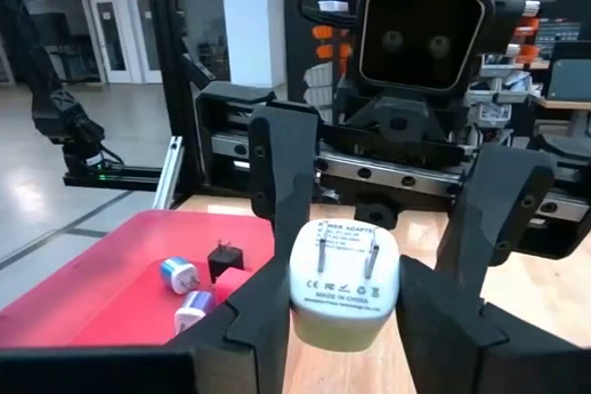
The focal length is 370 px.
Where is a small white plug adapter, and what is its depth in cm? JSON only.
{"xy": [343, 258], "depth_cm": 9.5}
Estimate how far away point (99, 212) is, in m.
2.503
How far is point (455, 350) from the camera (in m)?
0.067
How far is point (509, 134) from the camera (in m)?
1.966
